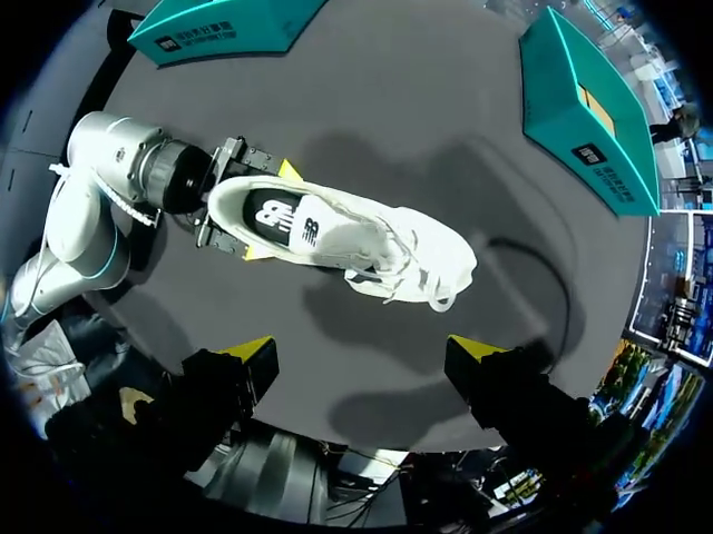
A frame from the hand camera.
Prompt: Check if the spot at pixel [380, 134] is closer to camera than the shoe at [357, 234].
Response: No

Prompt: How far does the shoe at [357, 234] sit from the spot at pixel [478, 267], in metres?
Response: Around 0.198 m

Prompt: Am I right that the spot at pixel [478, 267] is closer to the camera than the spot at pixel [438, 247], or not?
Response: No

Prompt: I want to know how far the spot at pixel [357, 145] is from the camera. In metres, please.
Response: Around 0.284 m

Prompt: Along the viewing direction, how far away is the spot at pixel [255, 117], in metres?
Response: Around 0.276 m

Prompt: What's the distance to the spot at pixel [162, 273] from the camera position, in metres?
Response: Around 0.292 m

Prompt: how far away is the spot at pixel [207, 326] from the camera in this shot
In metres, please.
Response: Around 0.302 m

